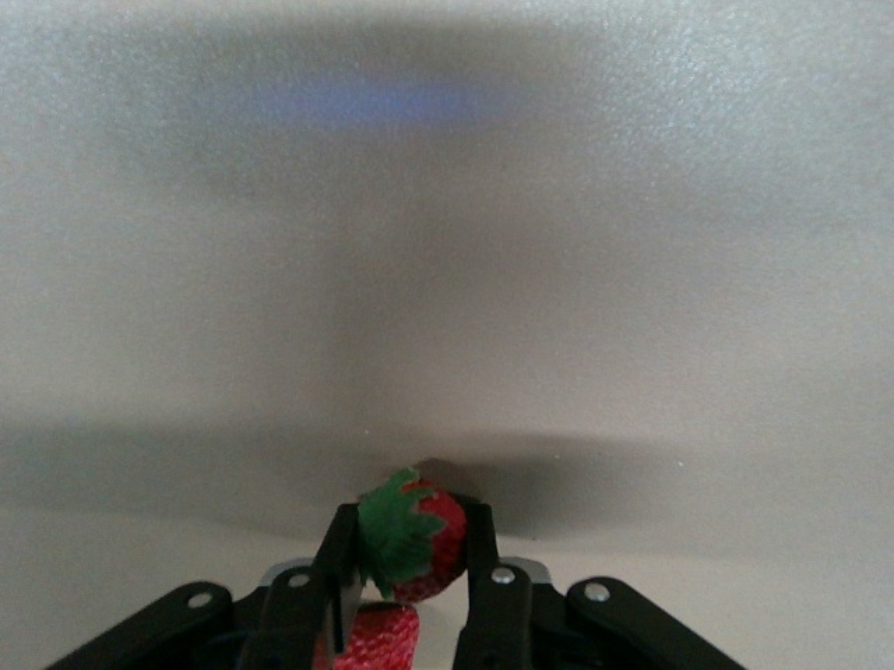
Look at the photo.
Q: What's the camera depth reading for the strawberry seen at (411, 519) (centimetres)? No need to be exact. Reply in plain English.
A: In this image, the depth of the strawberry seen at (411, 519) is roughly 13 centimetres.
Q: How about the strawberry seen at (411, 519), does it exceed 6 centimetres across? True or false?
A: false
